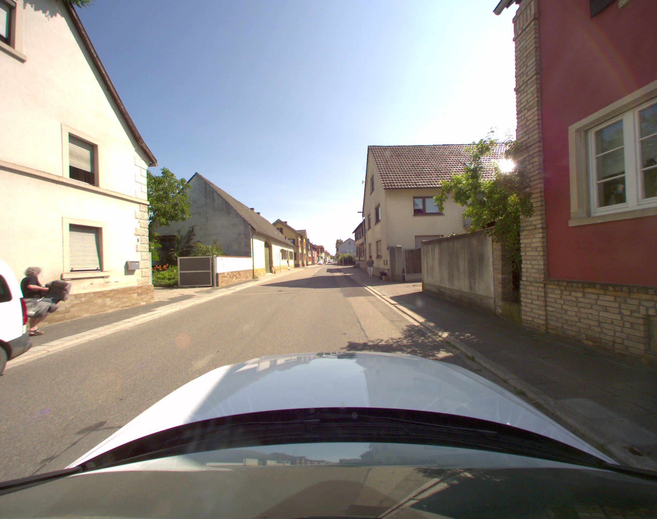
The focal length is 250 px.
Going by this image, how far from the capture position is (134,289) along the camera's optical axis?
9033 mm

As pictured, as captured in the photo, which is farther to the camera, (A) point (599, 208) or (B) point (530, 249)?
(B) point (530, 249)

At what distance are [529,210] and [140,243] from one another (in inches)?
476

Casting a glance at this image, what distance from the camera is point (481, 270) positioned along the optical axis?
20.6 feet

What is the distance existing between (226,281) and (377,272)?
11010 millimetres

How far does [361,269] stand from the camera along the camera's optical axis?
3193 centimetres

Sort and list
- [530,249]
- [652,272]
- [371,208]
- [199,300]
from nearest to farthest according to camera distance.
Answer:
[652,272] < [530,249] < [199,300] < [371,208]

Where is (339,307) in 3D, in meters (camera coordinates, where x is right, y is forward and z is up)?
(0.19, 7.89, -1.55)

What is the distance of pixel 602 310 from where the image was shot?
3473 mm

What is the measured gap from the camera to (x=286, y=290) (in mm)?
13097

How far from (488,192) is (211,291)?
43.7 feet

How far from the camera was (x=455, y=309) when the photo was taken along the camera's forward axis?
666 cm

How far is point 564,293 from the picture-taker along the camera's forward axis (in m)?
4.00

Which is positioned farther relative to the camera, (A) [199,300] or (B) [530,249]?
(A) [199,300]

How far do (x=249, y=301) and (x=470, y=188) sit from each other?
8332 mm

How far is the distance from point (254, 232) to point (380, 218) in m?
12.1

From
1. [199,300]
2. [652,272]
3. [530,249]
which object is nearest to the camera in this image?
[652,272]

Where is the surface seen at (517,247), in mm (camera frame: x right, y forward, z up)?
(3788, 5045, 220)

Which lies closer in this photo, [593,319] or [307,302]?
[593,319]

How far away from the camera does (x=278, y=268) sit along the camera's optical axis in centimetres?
3330

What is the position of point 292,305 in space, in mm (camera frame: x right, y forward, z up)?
(-1364, 8307, -1594)

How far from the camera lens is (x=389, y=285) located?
1287cm

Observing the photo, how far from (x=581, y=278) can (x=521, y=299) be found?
45.0 inches
